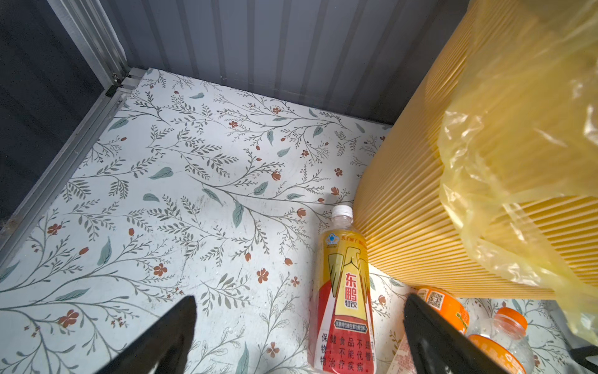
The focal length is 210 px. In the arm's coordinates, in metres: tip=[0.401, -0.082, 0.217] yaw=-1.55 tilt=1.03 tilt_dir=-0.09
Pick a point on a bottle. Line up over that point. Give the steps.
Bottle: pixel (346, 291)
Spot straight below the gripper: (266, 319)
Error right in the picture ≈ 0.084 m
Error up in the picture ≈ 0.024 m
Picture right, in the arm's axes = (cos(yaw), sin(yaw)) = (cos(-1.55), sin(-1.55)) = (0.021, -1.000)
Picture up, in the arm's axes = (-sin(yaw), cos(yaw)) = (1.000, 0.021)
Move = error right × picture right + error up × picture up = 0.084 × (0.021, -1.000) + 0.024 × (1.000, 0.021) = (0.026, -0.083) m
New position = tip + move = (0.401, -0.082) + (0.026, -0.083) = (0.427, -0.165) m
Distance to move = √(0.026² + (-0.083)²) = 0.087 m
Lined up before moving (within 0.02 m)? 0.087 ≥ 0.02, so no
